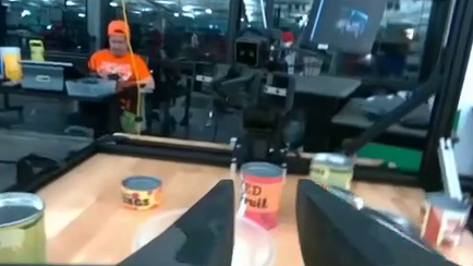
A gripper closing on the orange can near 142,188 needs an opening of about 6.0 cm.
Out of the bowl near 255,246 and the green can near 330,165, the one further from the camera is the green can.
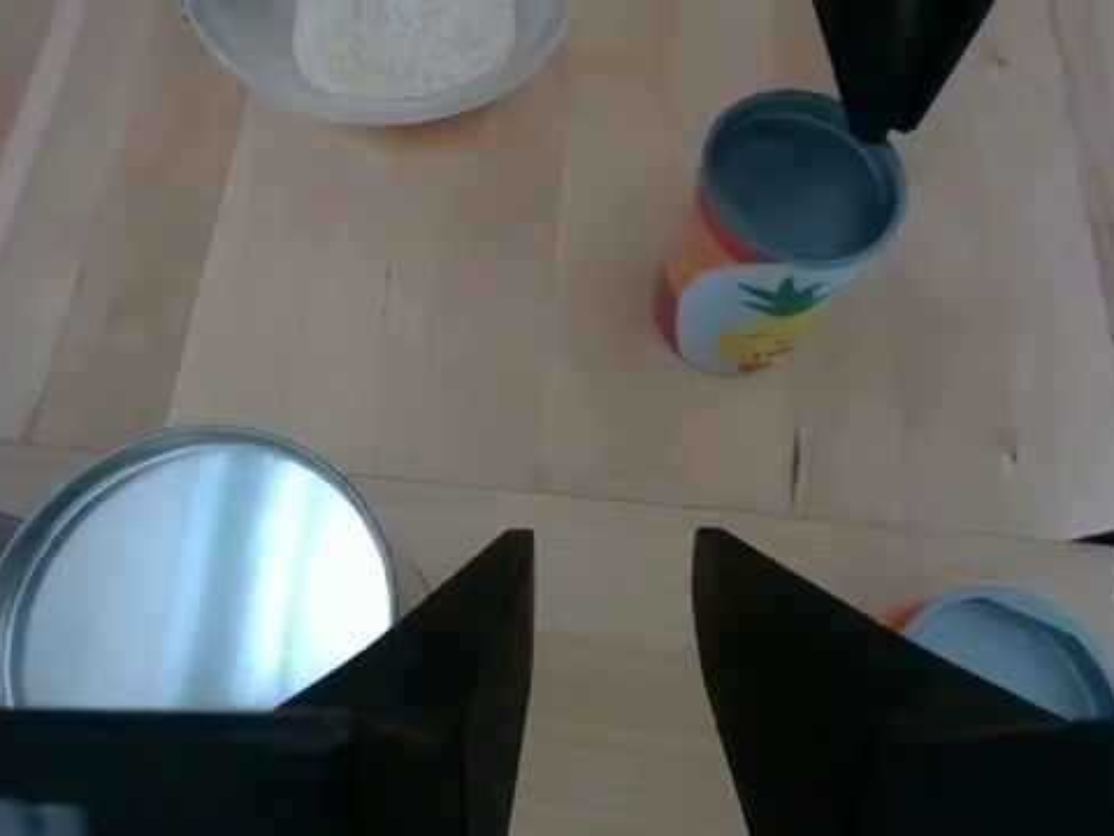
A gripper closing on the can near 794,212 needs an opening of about 5.5 cm.
